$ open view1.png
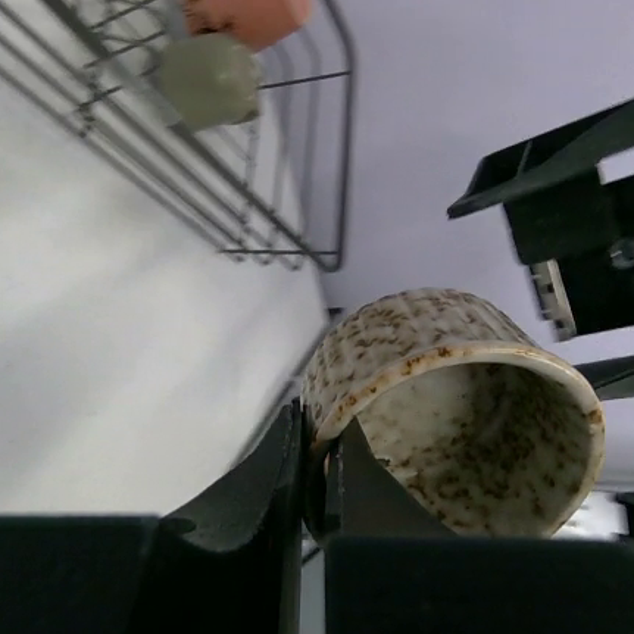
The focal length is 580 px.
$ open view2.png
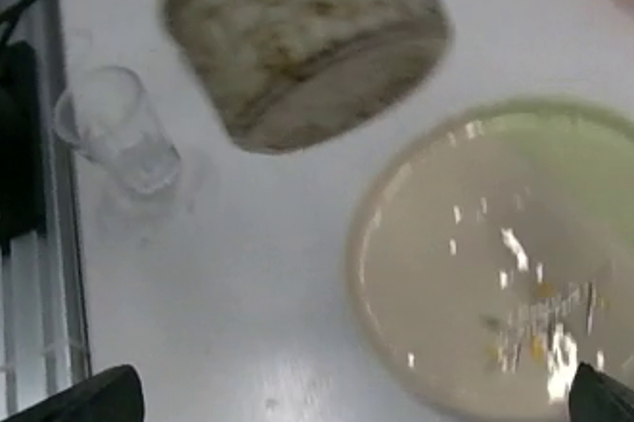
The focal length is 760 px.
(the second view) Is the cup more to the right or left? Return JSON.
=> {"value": "left"}
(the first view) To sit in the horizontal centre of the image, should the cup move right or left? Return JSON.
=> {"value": "right"}
